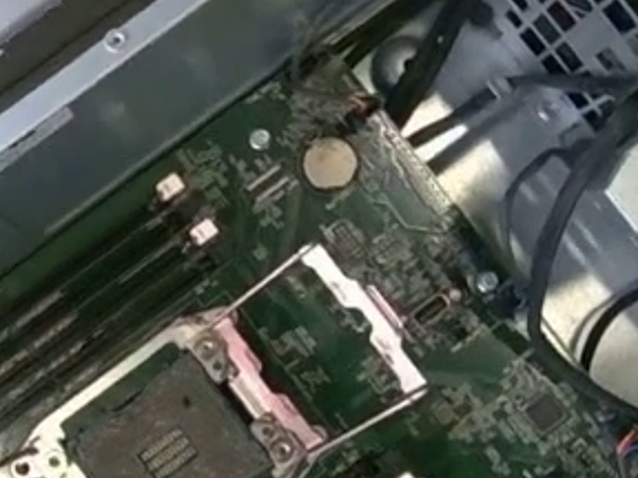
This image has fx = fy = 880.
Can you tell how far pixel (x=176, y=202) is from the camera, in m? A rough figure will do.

Approximately 0.32 m.

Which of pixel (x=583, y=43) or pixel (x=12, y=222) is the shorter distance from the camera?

Pixel (x=12, y=222).

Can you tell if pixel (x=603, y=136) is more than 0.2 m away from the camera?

Yes.

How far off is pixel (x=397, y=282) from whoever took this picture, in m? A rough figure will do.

Approximately 0.34 m.

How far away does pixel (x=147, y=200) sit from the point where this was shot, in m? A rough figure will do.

Approximately 0.33 m.

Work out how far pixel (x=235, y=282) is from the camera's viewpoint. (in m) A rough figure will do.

Approximately 0.33 m.

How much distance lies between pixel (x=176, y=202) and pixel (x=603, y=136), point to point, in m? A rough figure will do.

Approximately 0.14 m.

